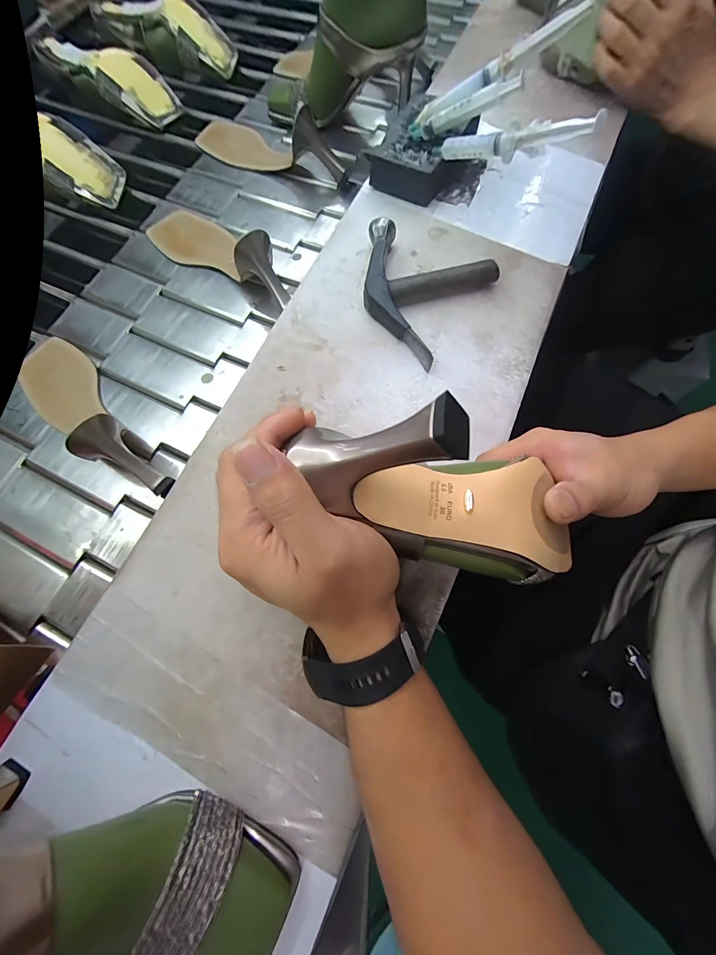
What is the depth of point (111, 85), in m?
0.515
